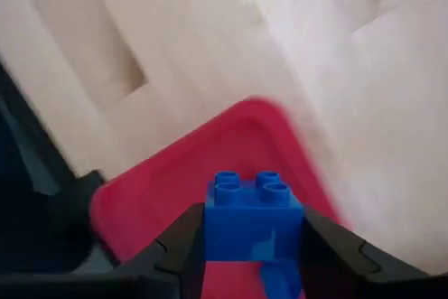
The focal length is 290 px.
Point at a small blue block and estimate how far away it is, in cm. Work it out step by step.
Pixel: (254, 210)
Edge pixels: (204, 216), (302, 216)
Span in the image = 302 - 204 = 98 px
Actual span ≈ 3.1 cm
Depth = focal length × actual span / span in the image = 290 × 3.1 / 98 = 9.2 cm
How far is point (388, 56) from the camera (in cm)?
20.4
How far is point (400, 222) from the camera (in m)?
0.226
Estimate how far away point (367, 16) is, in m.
0.200
